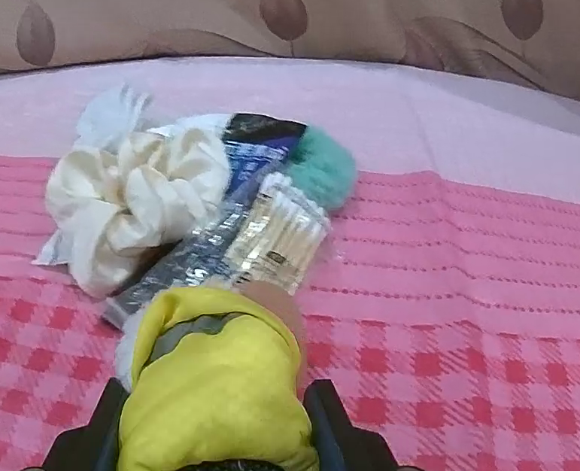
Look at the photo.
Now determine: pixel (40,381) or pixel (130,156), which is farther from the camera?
pixel (130,156)

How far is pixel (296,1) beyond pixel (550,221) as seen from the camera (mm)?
139 millimeters

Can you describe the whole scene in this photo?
Dark gripper fingers at the bottom are around a bright yellow item, above a pink and white cloth with a checked pattern. Behind it is a small pile with a cream scrunchie, a clear packet of cotton swabs, dark plastic packaging and a soft-looking teal item. A brownish patterned fabric runs along the top edge.

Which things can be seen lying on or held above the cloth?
Cream scrunchie, cotton swabs, plastic packaging, teal item, yellow item

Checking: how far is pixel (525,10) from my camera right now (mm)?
416 millimeters

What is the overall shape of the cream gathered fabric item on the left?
A rumpled ring

